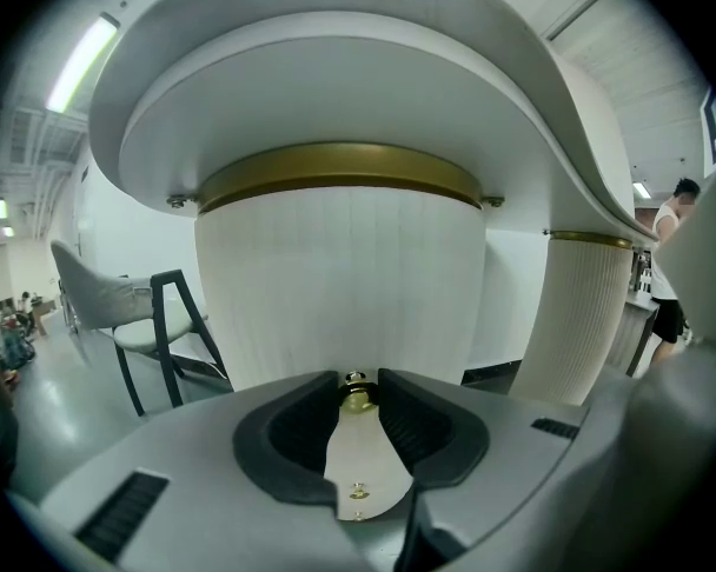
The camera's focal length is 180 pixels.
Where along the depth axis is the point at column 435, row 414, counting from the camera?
Roughly 5.8 centimetres.

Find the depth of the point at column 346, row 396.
I'd say 9.8 centimetres.

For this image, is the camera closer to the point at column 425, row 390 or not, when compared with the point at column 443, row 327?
Yes

